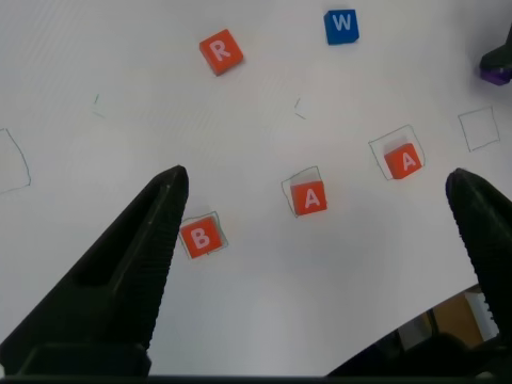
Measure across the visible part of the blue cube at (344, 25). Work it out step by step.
Physical size ≈ 3.5 cm
Opposite edges: (325, 28), (358, 24)
Size in pixels = √((358 - 325)² + (28 - 24)²) = 33 px
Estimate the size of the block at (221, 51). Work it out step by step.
Physical size ≈ 3.2 cm
Opposite edges: (212, 36), (231, 67)
Size in pixels = √((231 - 212)² + (67 - 36)²) = 36 px
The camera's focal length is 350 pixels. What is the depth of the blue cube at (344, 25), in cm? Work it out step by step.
Distance = focal length × physical size / size in pixels = 350 × 3.5 / 33 = 37.1 cm
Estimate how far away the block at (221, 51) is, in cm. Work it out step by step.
Distance = focal length × physical size / size in pixels = 350 × 3.2 / 36 = 31.1 cm
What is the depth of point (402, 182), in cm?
38.6
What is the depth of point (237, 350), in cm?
33.7
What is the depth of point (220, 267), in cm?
33.2
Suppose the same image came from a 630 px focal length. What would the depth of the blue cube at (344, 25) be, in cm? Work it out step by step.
Distance = focal length × physical size / size in pixels = 630 × 3.5 / 33 = 66.8 cm
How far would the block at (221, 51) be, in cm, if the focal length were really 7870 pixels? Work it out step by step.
Distance = focal length × physical size / size in pixels = 7870 × 3.2 / 36 = 699.6 cm
